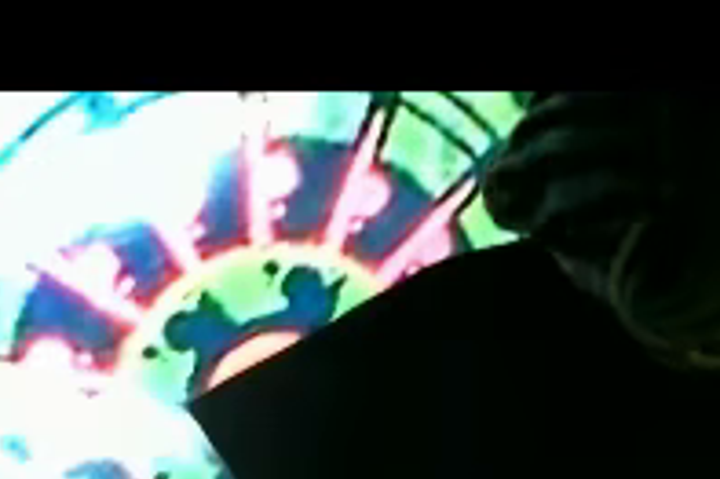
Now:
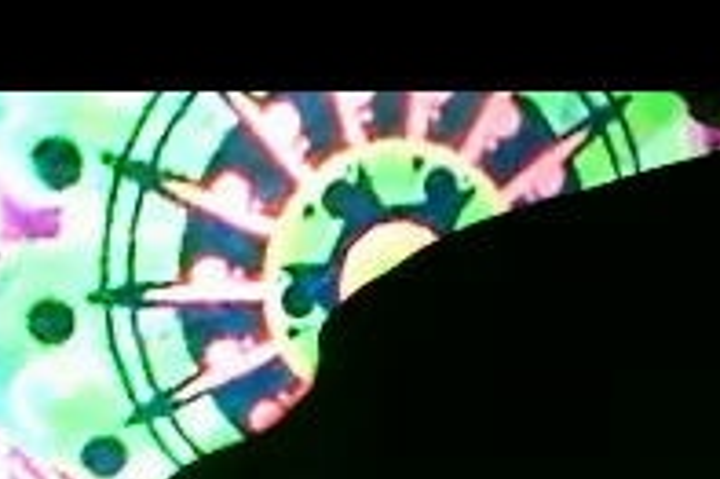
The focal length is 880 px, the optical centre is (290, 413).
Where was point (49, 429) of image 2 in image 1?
out of view
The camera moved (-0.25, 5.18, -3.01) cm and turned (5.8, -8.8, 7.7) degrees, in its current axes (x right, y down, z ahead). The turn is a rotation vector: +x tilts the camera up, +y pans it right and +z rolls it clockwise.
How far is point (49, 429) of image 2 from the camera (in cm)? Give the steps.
Same point in image 1: out of view, so can't triangulate
Depth: about 21.1 cm
